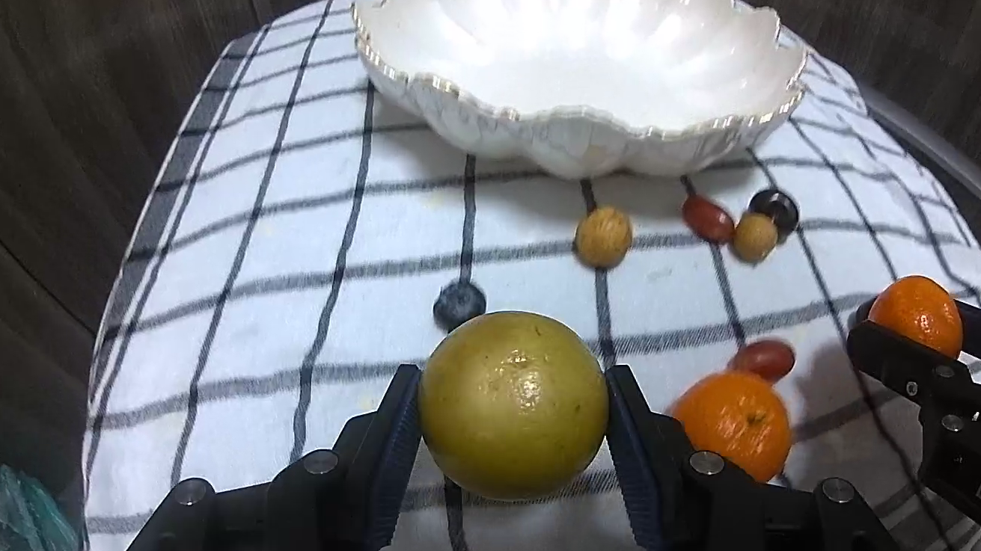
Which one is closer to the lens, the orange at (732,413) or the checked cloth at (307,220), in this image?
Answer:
the orange
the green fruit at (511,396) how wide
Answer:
4.2 centimetres
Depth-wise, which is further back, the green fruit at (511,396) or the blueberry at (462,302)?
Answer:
the blueberry
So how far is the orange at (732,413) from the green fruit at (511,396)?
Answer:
8.5 centimetres
